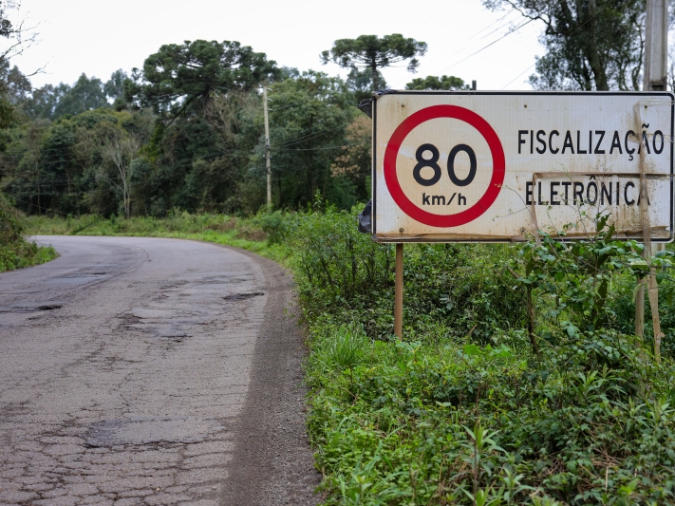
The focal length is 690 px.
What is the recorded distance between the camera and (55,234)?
5533cm

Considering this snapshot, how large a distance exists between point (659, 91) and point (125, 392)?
5.09 meters

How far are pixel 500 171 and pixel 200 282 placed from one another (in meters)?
9.57

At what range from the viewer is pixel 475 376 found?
481cm

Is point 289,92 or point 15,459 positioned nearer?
point 15,459

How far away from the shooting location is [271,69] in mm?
53446

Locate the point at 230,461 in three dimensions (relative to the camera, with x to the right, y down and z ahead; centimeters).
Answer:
(-66, 128, 425)

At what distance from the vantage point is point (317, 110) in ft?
140

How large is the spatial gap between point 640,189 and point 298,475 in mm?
3647

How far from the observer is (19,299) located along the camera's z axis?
11.6 metres

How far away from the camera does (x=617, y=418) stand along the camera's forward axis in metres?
3.72

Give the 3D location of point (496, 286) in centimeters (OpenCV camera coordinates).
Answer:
(183, 38, 794)

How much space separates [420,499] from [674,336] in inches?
236

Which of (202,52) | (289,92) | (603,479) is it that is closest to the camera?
(603,479)

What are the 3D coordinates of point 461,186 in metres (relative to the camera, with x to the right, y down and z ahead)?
(1.05, -0.56, 5.84)

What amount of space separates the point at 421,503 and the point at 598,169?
3.50m

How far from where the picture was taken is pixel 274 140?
1697 inches

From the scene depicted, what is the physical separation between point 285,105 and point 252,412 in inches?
1542

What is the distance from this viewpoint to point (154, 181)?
5574 centimetres

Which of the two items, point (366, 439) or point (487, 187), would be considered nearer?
point (366, 439)

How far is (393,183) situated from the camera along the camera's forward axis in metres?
5.83

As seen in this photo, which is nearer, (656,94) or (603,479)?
(603,479)

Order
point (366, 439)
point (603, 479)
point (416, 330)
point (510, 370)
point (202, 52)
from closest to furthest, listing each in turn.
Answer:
point (603, 479)
point (366, 439)
point (510, 370)
point (416, 330)
point (202, 52)
